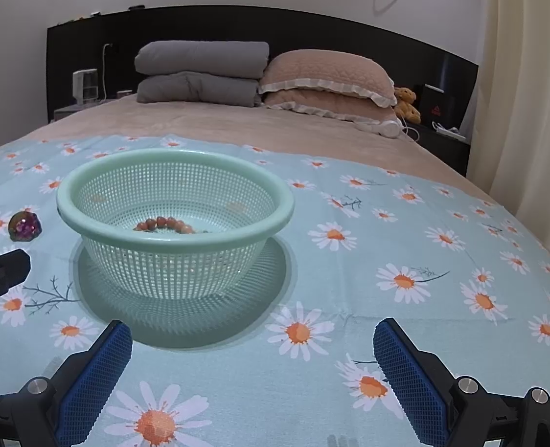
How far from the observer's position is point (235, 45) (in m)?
1.244

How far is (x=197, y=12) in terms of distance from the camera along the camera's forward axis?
4.700 feet

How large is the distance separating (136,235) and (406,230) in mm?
350

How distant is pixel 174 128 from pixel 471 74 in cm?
191.8

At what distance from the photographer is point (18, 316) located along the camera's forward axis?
170mm

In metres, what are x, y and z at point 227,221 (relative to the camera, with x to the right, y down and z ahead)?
(-0.054, -0.003, 0.341)

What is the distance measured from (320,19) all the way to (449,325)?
5.789ft

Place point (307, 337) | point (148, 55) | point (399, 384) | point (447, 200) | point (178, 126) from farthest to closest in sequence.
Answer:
point (148, 55) > point (178, 126) > point (447, 200) > point (307, 337) > point (399, 384)

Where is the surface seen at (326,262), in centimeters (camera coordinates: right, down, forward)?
(5.3, 3.9, 30.3)

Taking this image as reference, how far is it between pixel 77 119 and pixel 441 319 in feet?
3.866

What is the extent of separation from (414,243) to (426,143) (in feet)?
4.427

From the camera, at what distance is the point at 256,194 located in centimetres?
31.3

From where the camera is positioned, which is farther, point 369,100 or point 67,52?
point 67,52

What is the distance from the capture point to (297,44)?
1.519 m

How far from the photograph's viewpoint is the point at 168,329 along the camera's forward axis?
20.7 centimetres

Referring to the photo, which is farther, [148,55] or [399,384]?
[148,55]

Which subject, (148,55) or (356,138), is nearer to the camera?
(356,138)

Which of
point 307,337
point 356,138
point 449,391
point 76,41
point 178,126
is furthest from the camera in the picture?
point 76,41

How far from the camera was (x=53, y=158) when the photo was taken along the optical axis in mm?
483

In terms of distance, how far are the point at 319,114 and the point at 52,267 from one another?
1319 millimetres

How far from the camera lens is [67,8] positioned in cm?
135.6

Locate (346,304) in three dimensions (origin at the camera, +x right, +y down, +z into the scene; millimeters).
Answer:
(64, 71, 256)

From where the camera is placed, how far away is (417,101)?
1597 millimetres
